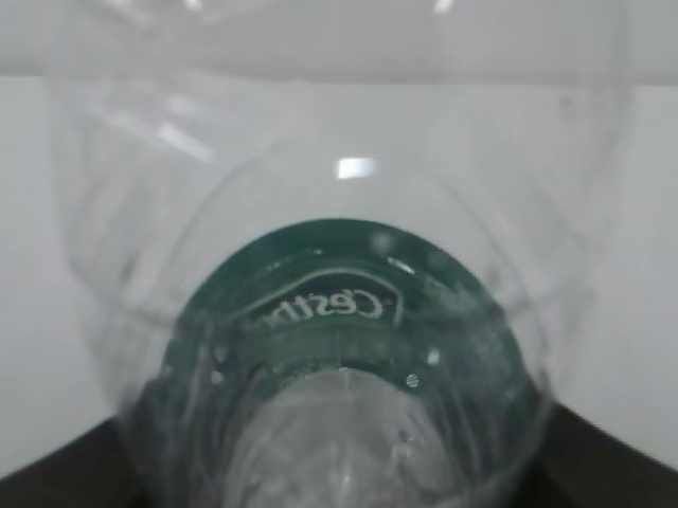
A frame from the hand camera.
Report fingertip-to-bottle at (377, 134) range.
From the fingertips, the distance to the bottle at (377, 134) comes to 20.9 centimeters.
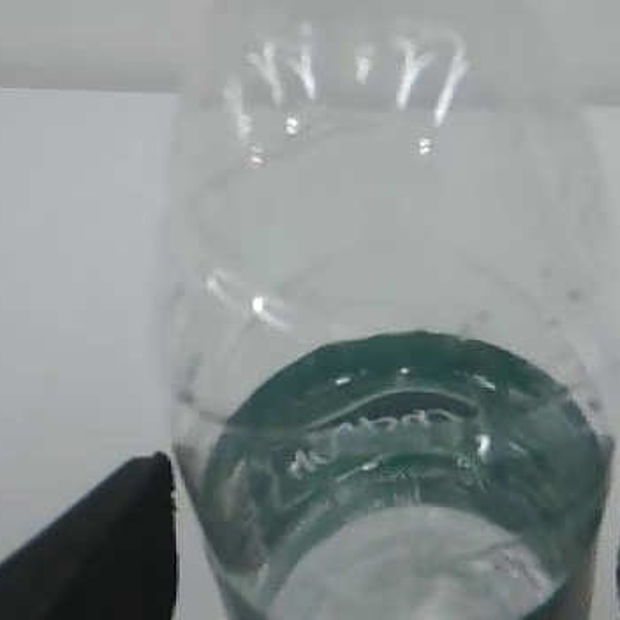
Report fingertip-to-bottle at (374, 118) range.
From the fingertips, the distance to the bottle comes to 29.6 centimeters.
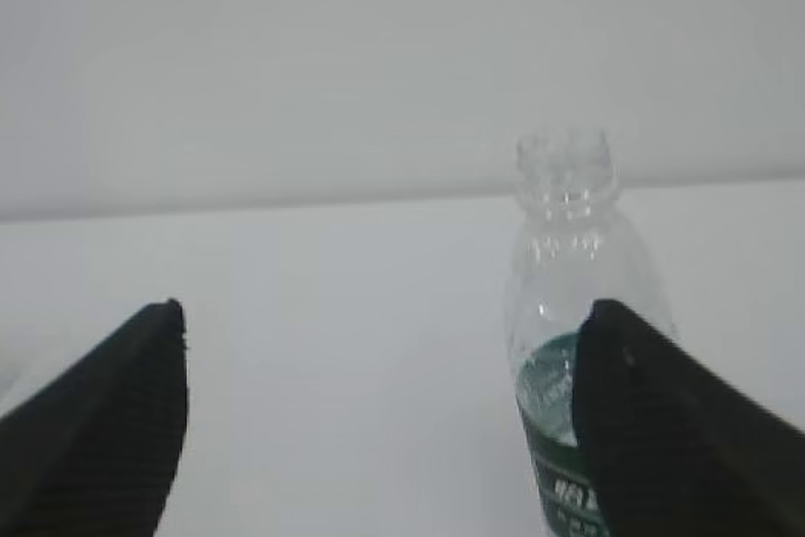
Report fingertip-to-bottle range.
From the fingertips, the distance to the bottle comes to 15.0 centimeters.
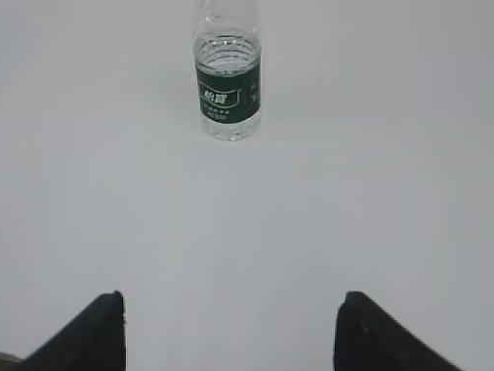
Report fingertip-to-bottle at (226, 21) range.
From the fingertips, the distance to the bottle comes to 31.5 centimeters.
